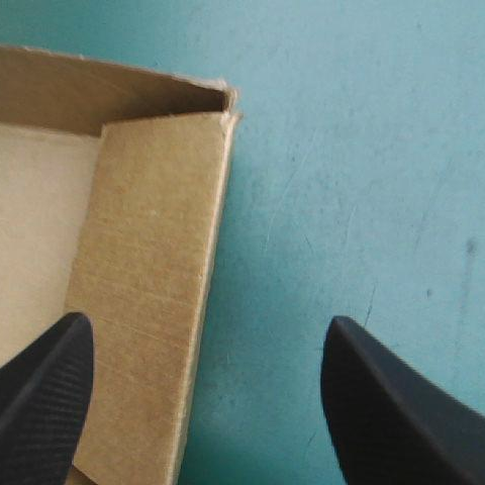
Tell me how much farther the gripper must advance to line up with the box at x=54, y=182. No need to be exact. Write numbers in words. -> twenty-one centimetres
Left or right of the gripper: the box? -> left
